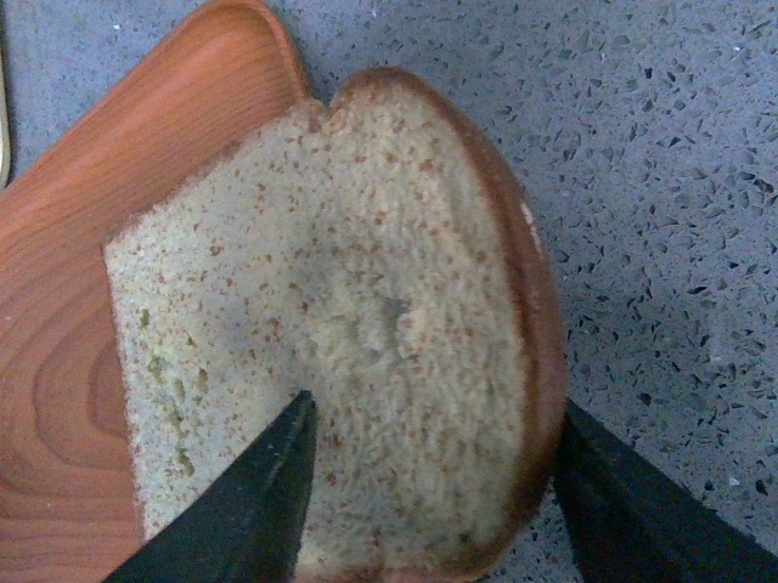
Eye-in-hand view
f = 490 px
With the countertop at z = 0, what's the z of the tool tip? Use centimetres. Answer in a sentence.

The drop is 2.7 cm.

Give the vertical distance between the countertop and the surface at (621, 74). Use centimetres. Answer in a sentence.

Its height is 0.0 cm.

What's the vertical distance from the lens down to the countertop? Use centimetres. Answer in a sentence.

It's 12.1 cm up.

